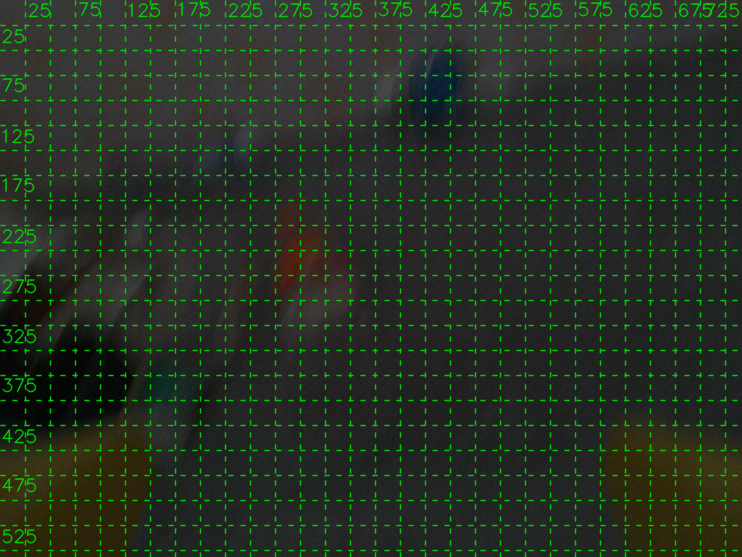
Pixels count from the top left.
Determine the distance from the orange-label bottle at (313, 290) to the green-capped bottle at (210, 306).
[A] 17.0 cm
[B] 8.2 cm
[B] 8.2 cm
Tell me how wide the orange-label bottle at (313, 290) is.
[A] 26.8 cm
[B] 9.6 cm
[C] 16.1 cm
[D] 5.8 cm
[D] 5.8 cm
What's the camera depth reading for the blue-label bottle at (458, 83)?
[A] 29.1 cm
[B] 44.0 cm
[B] 44.0 cm
